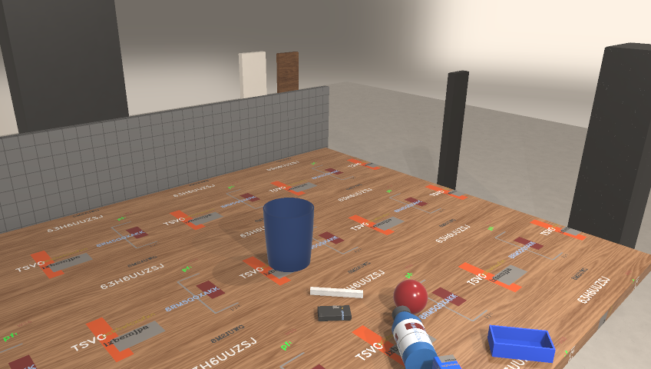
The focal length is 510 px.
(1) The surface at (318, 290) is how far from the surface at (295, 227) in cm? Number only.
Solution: 12
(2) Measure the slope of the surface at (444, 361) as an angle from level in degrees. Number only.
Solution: 0
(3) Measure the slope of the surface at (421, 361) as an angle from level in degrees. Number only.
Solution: 90
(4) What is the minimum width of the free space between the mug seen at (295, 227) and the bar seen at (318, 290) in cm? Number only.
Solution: 7
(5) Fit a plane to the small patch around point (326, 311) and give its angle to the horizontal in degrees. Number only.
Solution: 1
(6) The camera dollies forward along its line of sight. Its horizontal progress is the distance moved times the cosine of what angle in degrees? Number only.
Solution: 21
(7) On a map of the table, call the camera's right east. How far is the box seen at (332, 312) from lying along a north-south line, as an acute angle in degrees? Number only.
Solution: 85
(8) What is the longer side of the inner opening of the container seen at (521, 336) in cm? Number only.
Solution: 8
